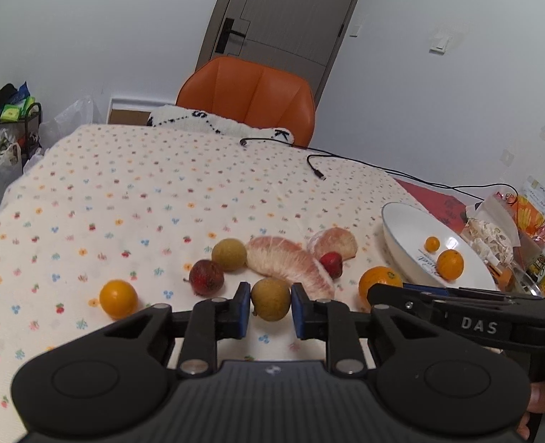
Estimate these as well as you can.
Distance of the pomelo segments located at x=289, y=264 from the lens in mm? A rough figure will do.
Roughly 220 mm

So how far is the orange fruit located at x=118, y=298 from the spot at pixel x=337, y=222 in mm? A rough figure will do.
Roughly 276 mm

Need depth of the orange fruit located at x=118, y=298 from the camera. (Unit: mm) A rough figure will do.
Roughly 136 mm

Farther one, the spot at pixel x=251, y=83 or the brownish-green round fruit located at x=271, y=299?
The spot at pixel x=251, y=83

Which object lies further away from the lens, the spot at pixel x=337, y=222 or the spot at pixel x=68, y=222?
The spot at pixel x=337, y=222

